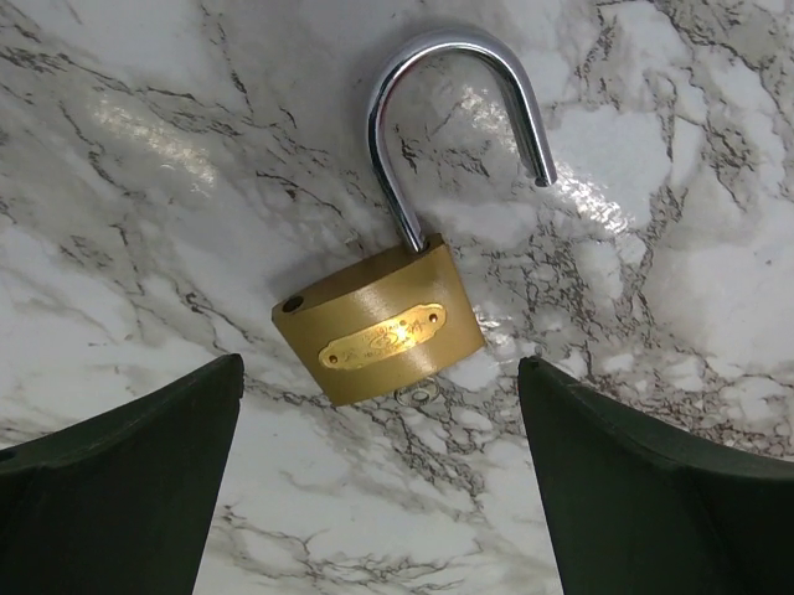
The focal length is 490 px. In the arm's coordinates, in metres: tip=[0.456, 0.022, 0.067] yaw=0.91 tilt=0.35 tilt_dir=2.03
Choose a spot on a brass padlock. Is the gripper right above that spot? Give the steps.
Brass padlock: pixel (385, 322)
Where the gripper would land: (371, 320)
Offset right in the picture ≈ 0.005 m
Offset up in the picture ≈ -0.001 m
Picture right, in the arm's axes = (cos(yaw), sin(yaw)) = (cos(0.91), sin(0.91)) = (0.614, 0.790)
Picture up, in the arm's axes = (-sin(yaw), cos(yaw)) = (-0.790, 0.614)
Move = offset right * picture right + offset up * picture up = 0.005 * (0.614, 0.790) + (-0.001) * (-0.790, 0.614) = (0.004, 0.003) m
Target = tip + move = (0.456, 0.022) + (0.004, 0.003) = (0.460, 0.025) m
Distance to move = sqrt(0.004^2 + 0.003^2) = 0.005 m
Lined up (within 0.02 m)? 0.005 < 0.02, so yes
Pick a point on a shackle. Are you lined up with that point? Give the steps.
Shackle: pixel (469, 42)
Where the gripper would land: (371, 320)
Offset right in the picture ≈ 0.033 m
Offset up in the picture ≈ 0.085 m
Picture right, in the arm's axes = (cos(yaw), sin(yaw)) = (cos(0.91), sin(0.91)) = (0.614, 0.790)
Picture up, in the arm's axes = (-sin(yaw), cos(yaw)) = (-0.790, 0.614)
Move = offset right * picture right + offset up * picture up = 0.033 * (0.614, 0.790) + 0.085 * (-0.790, 0.614) = (-0.047, 0.078) m
Target = tip + move = (0.456, 0.022) + (-0.047, 0.078) = (0.409, 0.100) m
Distance to move = sqrt((-0.047)^2 + 0.078^2) = 0.091 m
Lined up (within 0.02 m)? 0.091 >= 0.02, so no
